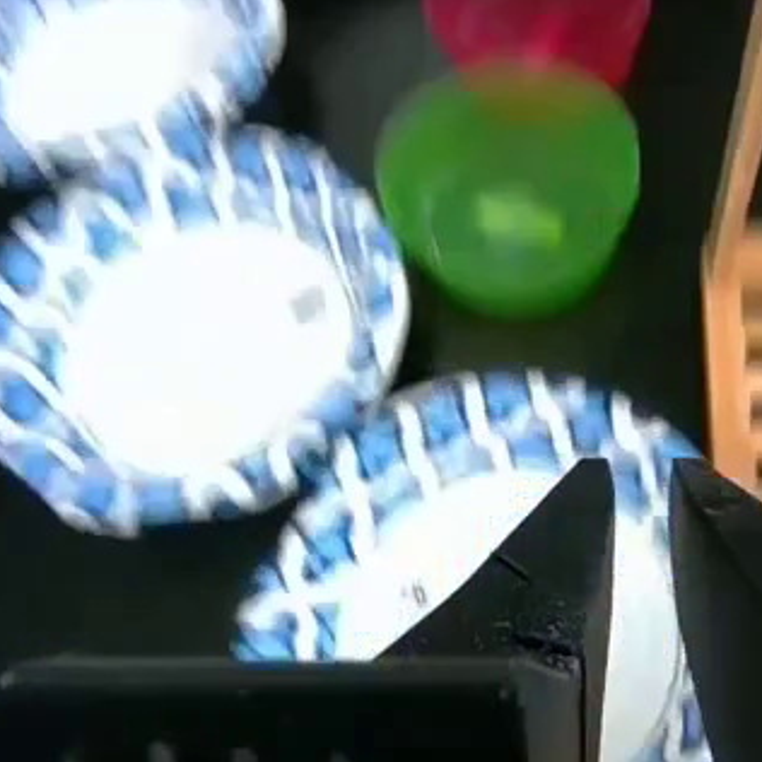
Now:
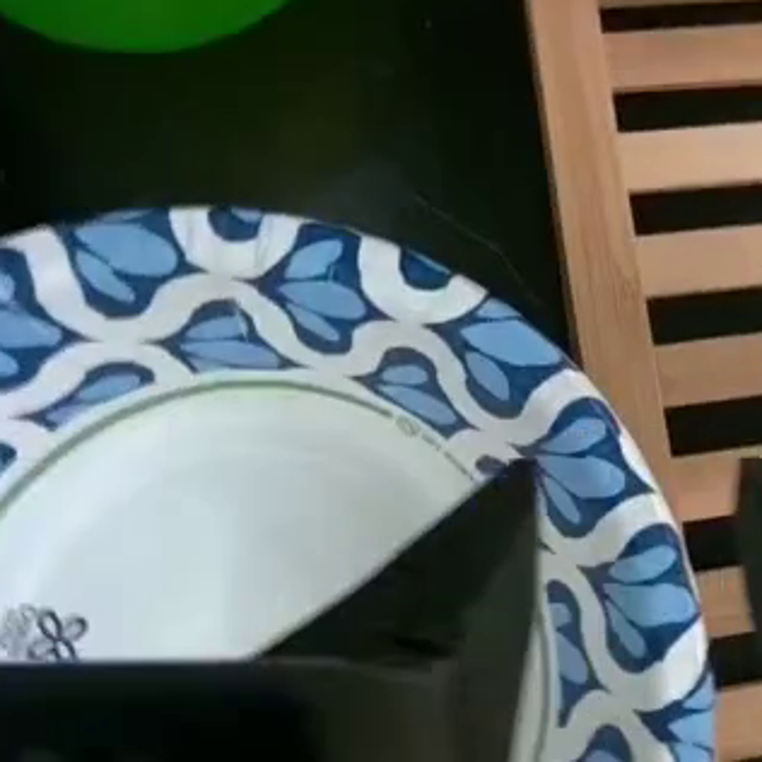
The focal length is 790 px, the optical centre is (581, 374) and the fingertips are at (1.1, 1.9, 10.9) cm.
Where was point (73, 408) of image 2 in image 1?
[454, 465]
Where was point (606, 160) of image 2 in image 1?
[740, 381]
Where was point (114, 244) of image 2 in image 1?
[499, 382]
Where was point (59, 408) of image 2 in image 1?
[448, 463]
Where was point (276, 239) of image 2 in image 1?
[572, 388]
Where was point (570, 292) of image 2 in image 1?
[712, 448]
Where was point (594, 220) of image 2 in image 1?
[729, 411]
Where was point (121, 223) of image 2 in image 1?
[507, 372]
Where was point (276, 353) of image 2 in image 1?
[558, 445]
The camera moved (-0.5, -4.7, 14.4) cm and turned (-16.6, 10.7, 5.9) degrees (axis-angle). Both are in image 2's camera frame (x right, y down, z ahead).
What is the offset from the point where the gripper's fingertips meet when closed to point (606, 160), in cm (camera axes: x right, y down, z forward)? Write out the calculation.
Same point in image 1: (740, 381)
Lens distortion: small, but the parallax is too slight for a reliable depth
Estimated depth ≈ 17.6 cm
Right of the camera = (x − centre x) × depth ÷ focal length = (606 − 581) × 17.6 ÷ 790 = 0.6 cm
Down from the camera = (y − centre y) × depth ÷ focal length = (160 − 374) × 17.6 ÷ 790 = -4.8 cm
Offset = (right, down, depth) − fingertips = (0.6, -4.8, 17.6) − (1.1, 1.9, 10.9) = (-0.5, -6.7, 6.7) cm
Between the fingers? no
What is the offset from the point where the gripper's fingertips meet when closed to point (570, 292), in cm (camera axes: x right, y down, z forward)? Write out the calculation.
Same point in image 1: (712, 448)
Lens distortion: small
With the camera's turn undone = (712, 448) rotated by (16.6, -10.7, -5.9) degrees = (558, 211)
Disparity in y = 211 − 292 = -81 px
Pixels from centre = 211 − 374 = -163 px
Depth = (focal length × move down − pixels from centre × move ahead) ÷ disparity = (790 × (-4.7) − (-163) × 14.4) ÷ (-81) = (-3713 − (-2347.2)) ÷ (-81) = -1365.8 ÷ (-81) = 16.9 cm
Right of the camera = (x − centre x) × depth ÷ focal length = (570 − 581) × 16.9 ÷ 790 = -0.2 cm
Down from the camera = (y − centre y) × depth ÷ focal length = (292 − 374) × 16.9 ÷ 790 = -1.8 cm
Offset = (right, down, depth) − fingertips = (-0.2, -1.8, 16.9) − (1.1, 1.9, 10.9) = (-1.3, -3.7, 6.0) cm
Between the fingers? no
